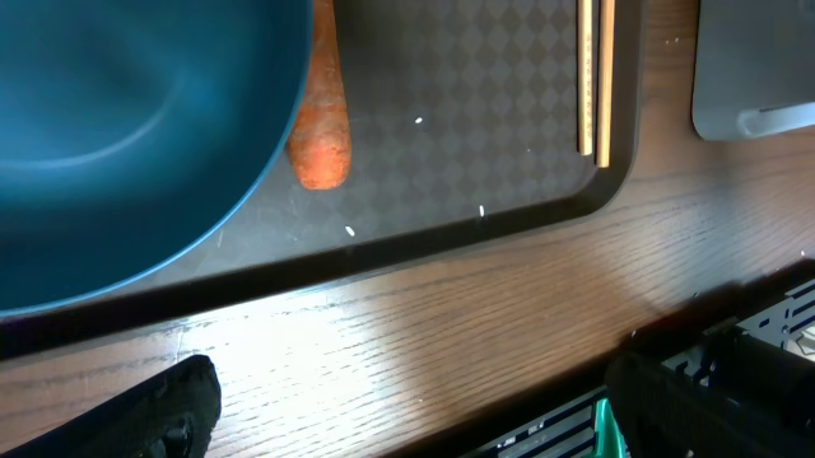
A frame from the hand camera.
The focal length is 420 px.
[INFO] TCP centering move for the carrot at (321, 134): left: 3.7 cm, then up: 3.2 cm
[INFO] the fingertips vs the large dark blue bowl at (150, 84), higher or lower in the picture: lower
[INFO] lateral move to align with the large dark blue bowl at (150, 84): left: 10.6 cm
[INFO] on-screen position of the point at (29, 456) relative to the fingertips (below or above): below
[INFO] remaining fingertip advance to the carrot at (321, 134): 10.5 cm
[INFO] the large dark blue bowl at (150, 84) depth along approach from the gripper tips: 10.7 cm
